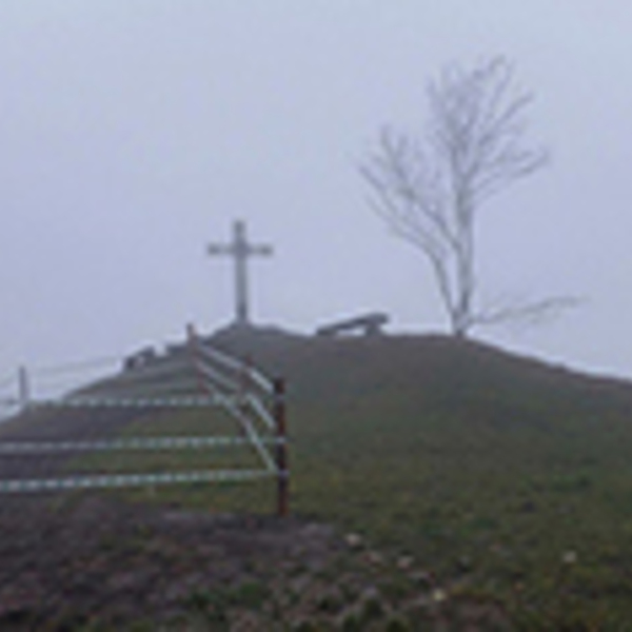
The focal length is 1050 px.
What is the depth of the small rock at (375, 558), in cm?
672.7
